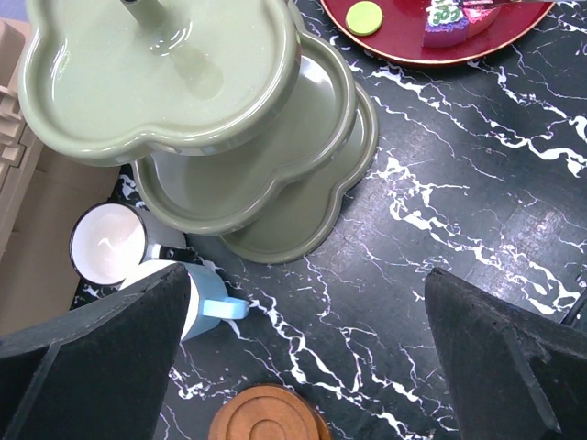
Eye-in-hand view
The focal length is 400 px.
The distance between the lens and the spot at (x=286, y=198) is 47.7 cm.
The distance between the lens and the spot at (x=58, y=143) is 24.4 cm.
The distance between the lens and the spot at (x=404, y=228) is 44.6 cm.
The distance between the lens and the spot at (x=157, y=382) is 12.0 cm.
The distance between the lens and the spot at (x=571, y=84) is 43.1 cm.
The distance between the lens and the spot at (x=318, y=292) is 45.6 cm.
